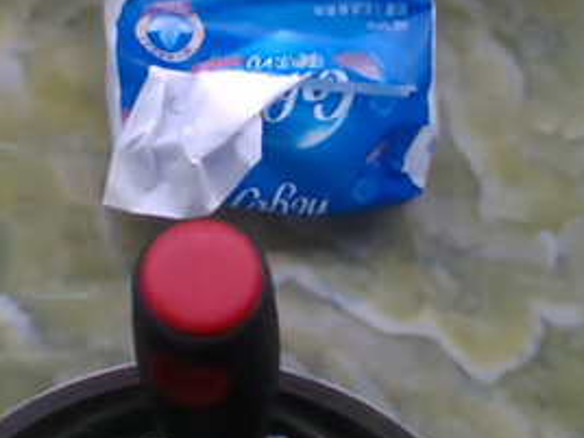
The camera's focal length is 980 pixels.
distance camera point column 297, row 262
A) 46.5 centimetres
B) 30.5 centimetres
A)
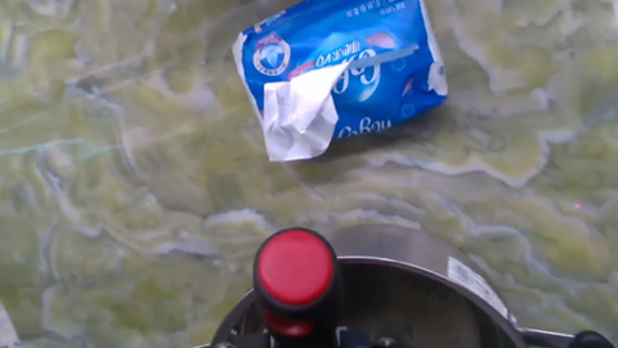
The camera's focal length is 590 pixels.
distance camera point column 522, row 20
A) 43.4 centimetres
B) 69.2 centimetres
A)
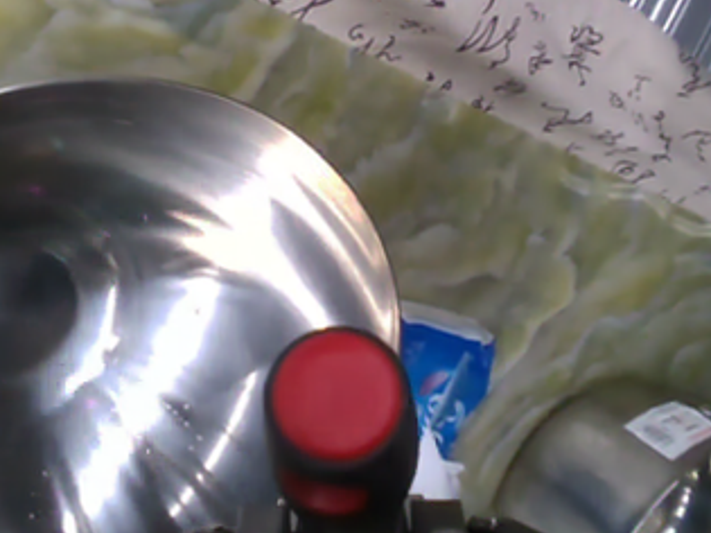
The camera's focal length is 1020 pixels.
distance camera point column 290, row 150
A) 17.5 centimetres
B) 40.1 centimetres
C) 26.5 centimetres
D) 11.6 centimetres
B)
